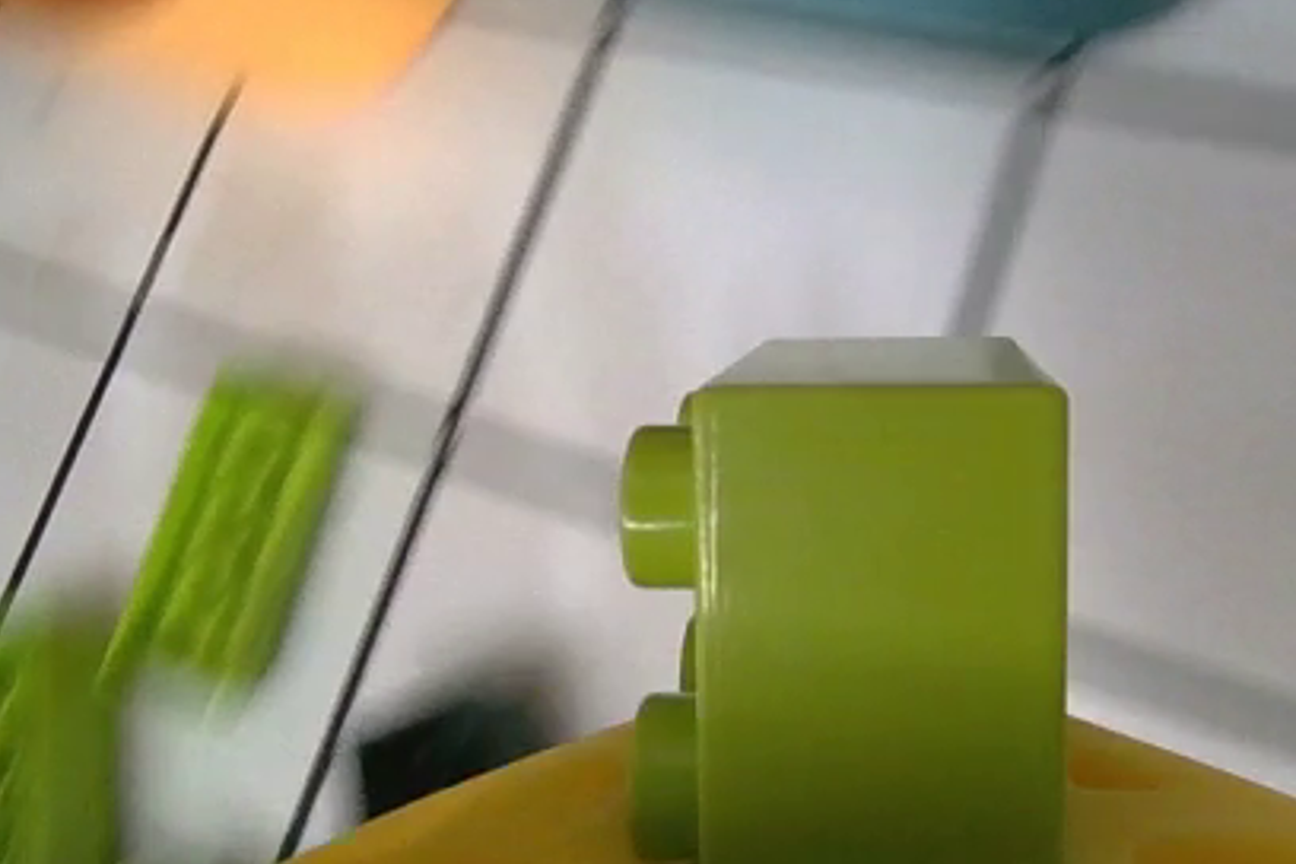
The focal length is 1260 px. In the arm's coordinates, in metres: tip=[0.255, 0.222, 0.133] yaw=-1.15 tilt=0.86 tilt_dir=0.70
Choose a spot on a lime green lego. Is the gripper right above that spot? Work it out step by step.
Lime green lego: pixel (878, 630)
Where the gripper would land: (839, 787)
Error right in the image ≈ 0.012 m
Error up in the image ≈ 0.008 m
Image right, in the arm's axes = (cos(yaw), sin(yaw)) = (cos(-1.15), sin(-1.15)) = (0.408, -0.913)
Image up, in the arm's axes = (-sin(yaw), cos(yaw)) = (0.913, 0.408)
Move = error right × image right + error up × image up = 0.012 × (0.408, -0.913) + 0.008 × (0.913, 0.408) = (0.012, -0.008) m
New position = tip + move = (0.255, 0.222) + (0.012, -0.008) = (0.267, 0.214) m
Distance to move = √(0.012² + (-0.008)²) = 0.014 m
Lined up (within 0.02 m)? 0.014 < 0.02, so yes
